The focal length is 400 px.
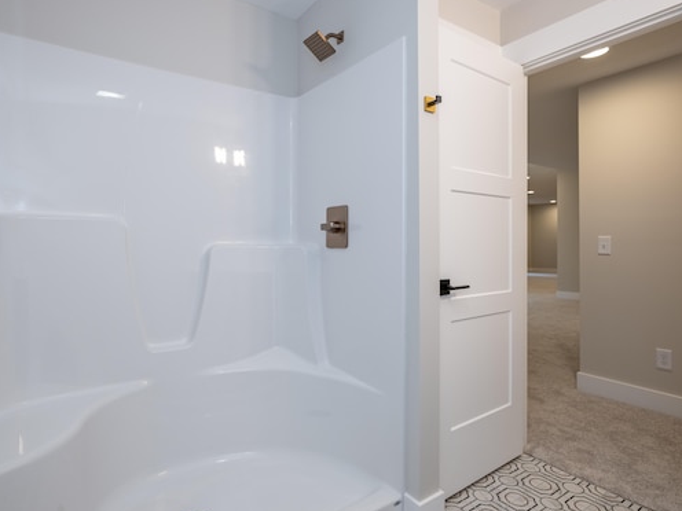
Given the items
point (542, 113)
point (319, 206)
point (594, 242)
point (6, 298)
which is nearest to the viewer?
point (6, 298)

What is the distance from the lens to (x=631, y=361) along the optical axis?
2938 millimetres

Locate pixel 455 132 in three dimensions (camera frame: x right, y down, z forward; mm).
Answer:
(488, -525, 1775)

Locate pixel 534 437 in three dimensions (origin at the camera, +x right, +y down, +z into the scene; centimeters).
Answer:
(111, 106, 231)

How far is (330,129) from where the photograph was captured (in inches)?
76.4

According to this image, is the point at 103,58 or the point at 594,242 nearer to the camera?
the point at 103,58

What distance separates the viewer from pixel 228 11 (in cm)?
204

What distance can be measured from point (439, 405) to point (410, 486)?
0.33 m

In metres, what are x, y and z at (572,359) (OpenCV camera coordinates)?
(2.25, 1.02, 3.97)

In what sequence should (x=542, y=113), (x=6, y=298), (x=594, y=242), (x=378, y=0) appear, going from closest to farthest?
(x=6, y=298) < (x=378, y=0) < (x=594, y=242) < (x=542, y=113)

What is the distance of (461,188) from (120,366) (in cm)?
166

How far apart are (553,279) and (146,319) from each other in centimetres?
1235

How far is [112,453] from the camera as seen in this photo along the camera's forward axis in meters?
1.50

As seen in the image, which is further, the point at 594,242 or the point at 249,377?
the point at 594,242

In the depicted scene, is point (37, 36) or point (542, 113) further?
point (542, 113)

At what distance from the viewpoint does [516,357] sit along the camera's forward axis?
2040 millimetres

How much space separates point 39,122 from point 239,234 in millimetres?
934

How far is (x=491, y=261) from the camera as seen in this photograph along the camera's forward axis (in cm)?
192

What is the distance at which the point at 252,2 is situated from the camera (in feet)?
6.82

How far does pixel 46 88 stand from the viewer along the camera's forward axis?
1.57 meters

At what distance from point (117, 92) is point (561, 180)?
658cm

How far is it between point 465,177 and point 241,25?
1.37 metres

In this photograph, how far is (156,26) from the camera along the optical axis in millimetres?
1845
